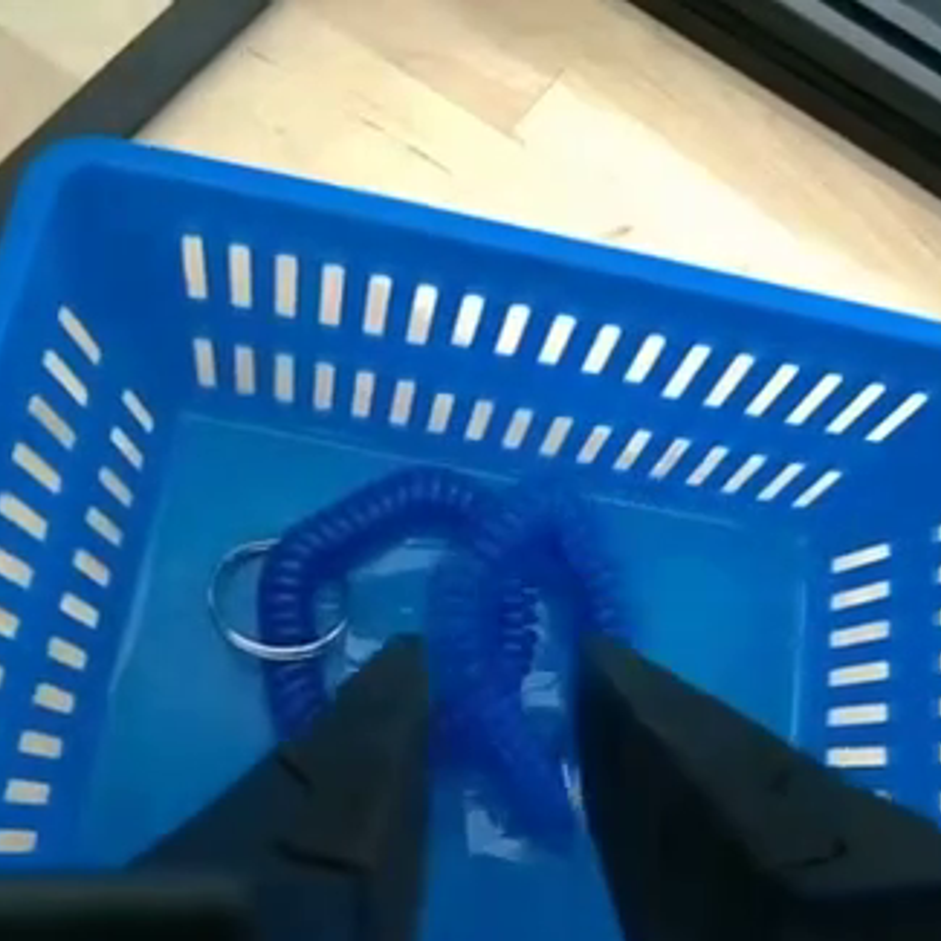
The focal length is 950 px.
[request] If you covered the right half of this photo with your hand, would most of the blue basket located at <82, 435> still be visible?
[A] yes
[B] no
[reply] [A]
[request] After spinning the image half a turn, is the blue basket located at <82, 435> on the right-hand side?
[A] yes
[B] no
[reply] [A]
